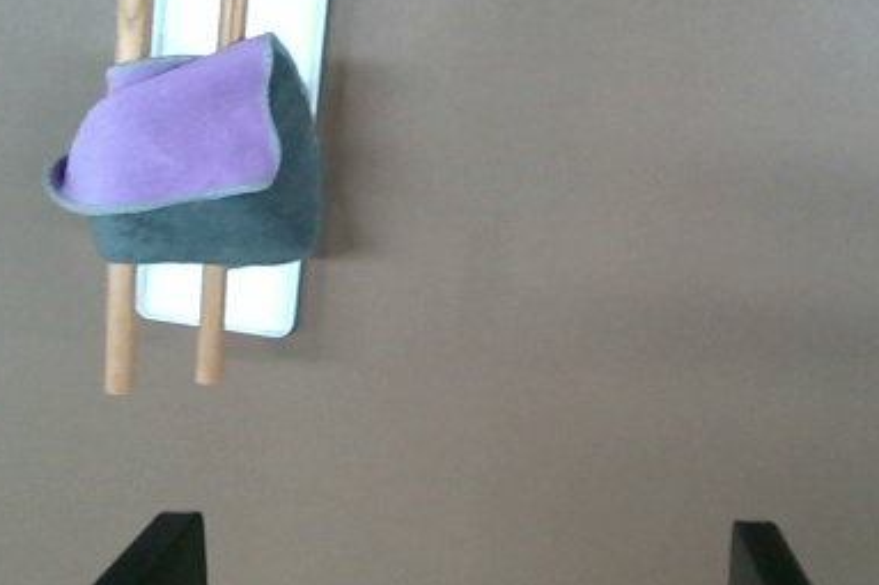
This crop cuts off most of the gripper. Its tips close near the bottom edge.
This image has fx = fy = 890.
Q: Say how far the tool tip is from the towel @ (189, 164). (Unit: mm) Roughly is fine. Just the number.
A: 322
